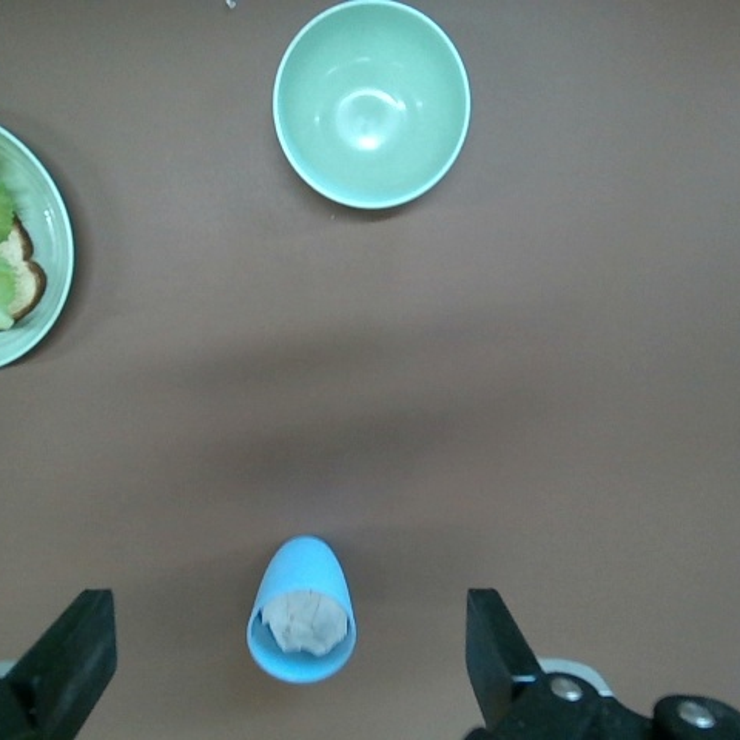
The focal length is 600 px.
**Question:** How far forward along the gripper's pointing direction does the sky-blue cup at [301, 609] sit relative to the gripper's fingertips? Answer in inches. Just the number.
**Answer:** 11.2

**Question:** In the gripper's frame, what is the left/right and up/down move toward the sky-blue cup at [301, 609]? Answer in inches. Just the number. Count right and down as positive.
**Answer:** (-0.5, 5.6)

